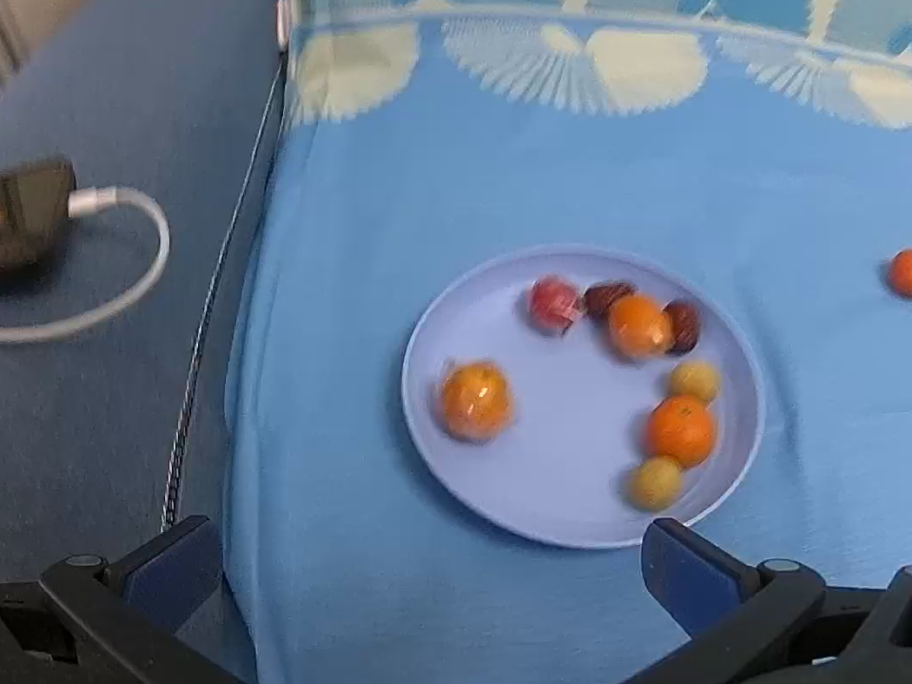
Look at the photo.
A graduated filter darkens the photo progressively toward its bottom edge. Which of the yellowish round fruit at column 655, row 485 or the red fruit at column 553, row 301 gets darkened more? the yellowish round fruit
If a list named the red fruit at column 553, row 301 as the compact one and the light blue plate at column 549, row 477 as the bulky one, would the list contain an error? no
